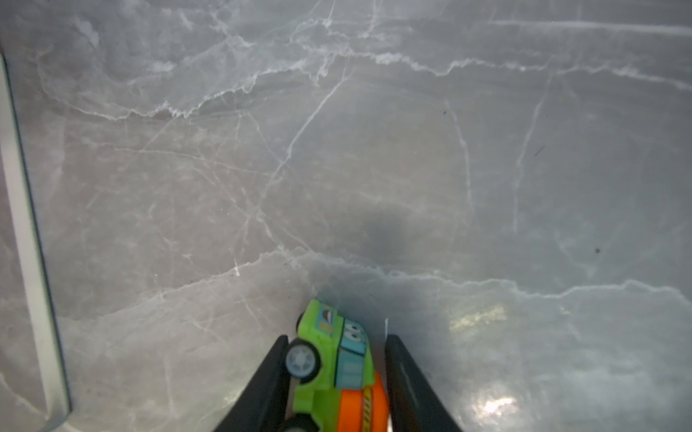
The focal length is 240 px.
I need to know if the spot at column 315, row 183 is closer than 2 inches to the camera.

no

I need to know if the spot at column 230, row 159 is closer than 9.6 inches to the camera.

yes

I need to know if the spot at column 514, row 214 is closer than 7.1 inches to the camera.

yes

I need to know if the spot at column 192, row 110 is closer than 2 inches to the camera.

no

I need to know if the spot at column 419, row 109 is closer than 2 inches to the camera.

no

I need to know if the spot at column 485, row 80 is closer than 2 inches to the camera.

no

